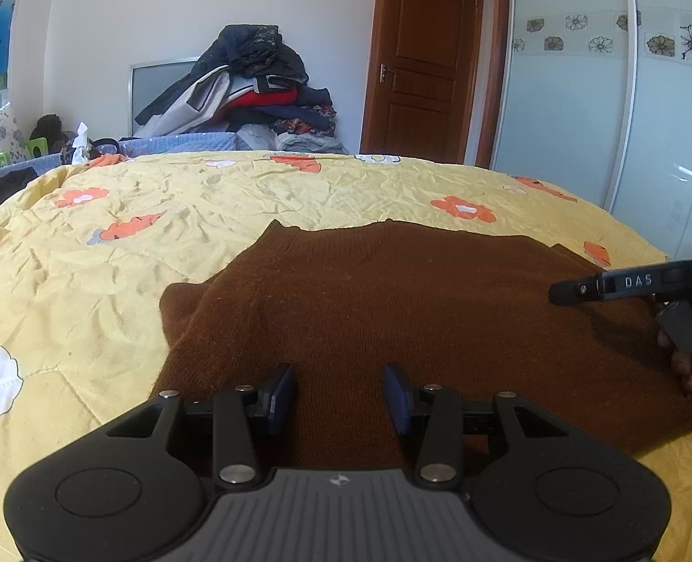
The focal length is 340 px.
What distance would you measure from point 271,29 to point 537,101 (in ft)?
5.27

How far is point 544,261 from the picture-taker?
28.3 cm

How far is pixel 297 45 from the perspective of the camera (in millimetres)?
1842

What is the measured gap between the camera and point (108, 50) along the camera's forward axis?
1.53 metres

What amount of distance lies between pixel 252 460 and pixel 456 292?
0.18 meters

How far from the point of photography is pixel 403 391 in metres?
0.11

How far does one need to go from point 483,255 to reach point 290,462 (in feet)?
0.77

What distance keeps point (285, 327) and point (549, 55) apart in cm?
142.8

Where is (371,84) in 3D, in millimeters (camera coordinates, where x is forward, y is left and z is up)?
(2063, -176, 1350)

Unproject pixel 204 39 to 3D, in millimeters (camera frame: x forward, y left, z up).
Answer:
(1687, 921, 1605)

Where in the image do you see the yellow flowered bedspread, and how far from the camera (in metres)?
(184,225), 0.302 metres

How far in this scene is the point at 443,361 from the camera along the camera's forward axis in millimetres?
158

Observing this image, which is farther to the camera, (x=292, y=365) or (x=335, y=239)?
(x=335, y=239)

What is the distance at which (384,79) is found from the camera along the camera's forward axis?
205.0 cm

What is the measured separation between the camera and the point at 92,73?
1.58 m

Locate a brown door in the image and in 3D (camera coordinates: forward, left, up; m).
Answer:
(417, 75), at (2.061, -0.506, 1.455)

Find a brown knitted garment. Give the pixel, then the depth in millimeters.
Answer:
(412,307), 190 millimeters

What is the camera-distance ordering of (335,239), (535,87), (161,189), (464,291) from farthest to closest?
(535,87) > (161,189) > (335,239) > (464,291)

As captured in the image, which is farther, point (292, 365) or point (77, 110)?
point (77, 110)

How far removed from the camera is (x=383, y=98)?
6.937ft
